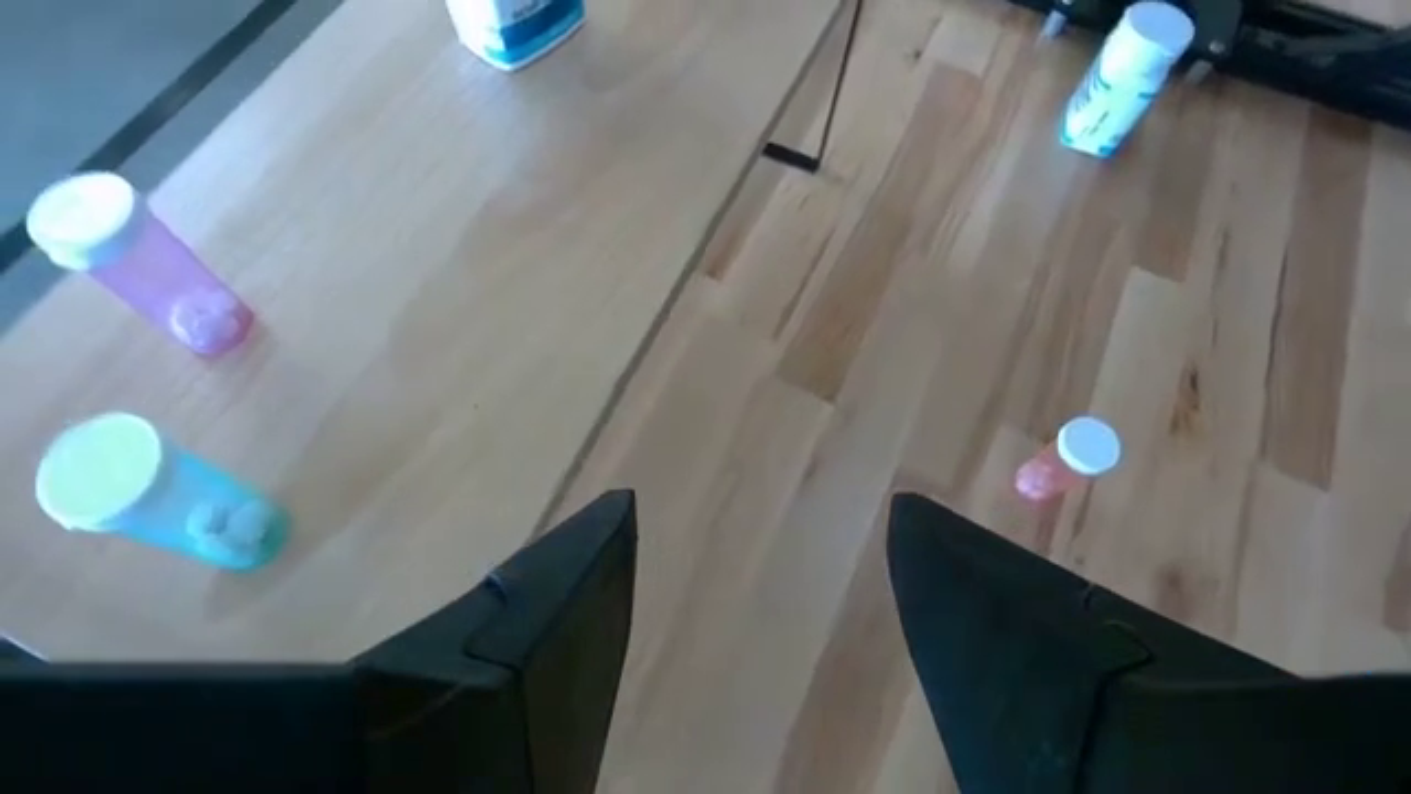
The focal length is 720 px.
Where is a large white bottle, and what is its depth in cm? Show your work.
Pixel: (1149, 40)
Endpoints: (1095, 59), (1154, 98)
Apparent size = √((1154 - 1095)² + (98 - 59)²) = 71 px
Actual size ≈ 4.3 cm
Distance = focal length × actual size / apparent size = 720 × 4.3 / 71 = 43.6 cm
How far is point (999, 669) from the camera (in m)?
0.075
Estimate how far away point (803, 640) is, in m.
0.353
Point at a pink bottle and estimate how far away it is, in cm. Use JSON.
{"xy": [95, 228], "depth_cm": 18.5}
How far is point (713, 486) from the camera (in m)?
0.380
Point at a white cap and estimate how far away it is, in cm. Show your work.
Pixel: (1090, 444)
Endpoints: (1057, 446), (1121, 446)
Apparent size = 1121 - 1057 = 64 px
Actual size ≈ 3.0 cm
Distance = focal length × actual size / apparent size = 720 × 3.0 / 64 = 33.8 cm
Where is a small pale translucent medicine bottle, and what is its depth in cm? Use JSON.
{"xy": [124, 484], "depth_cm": 15.8}
